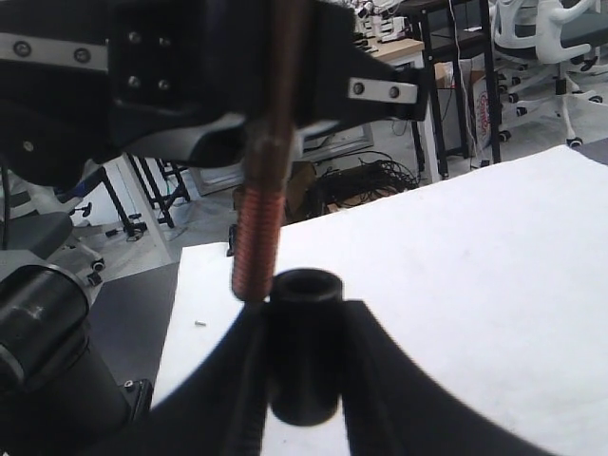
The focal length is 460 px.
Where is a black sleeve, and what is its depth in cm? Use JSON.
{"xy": [304, 351], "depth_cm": 10.6}
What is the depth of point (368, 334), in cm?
9.6
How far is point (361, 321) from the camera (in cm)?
10.2
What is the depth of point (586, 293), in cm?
43.1
